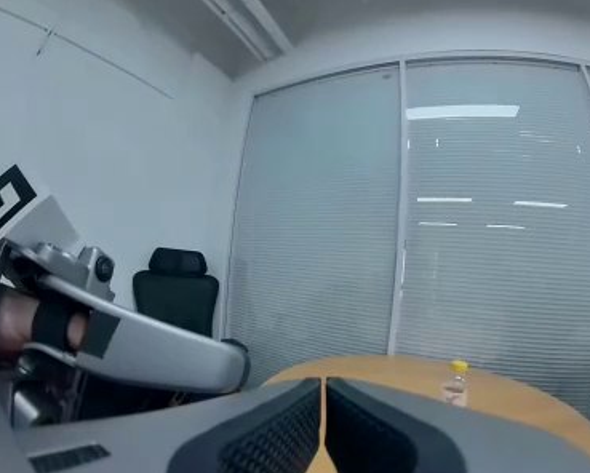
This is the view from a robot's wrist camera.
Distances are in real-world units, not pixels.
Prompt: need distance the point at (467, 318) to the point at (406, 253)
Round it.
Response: 42 cm

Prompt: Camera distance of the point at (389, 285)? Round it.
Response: 110 cm

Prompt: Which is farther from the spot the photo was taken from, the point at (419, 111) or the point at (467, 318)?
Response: the point at (419, 111)

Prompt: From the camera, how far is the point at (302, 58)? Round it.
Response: 161 cm

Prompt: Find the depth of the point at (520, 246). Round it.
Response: 82 cm

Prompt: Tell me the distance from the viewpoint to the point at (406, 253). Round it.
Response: 109 cm

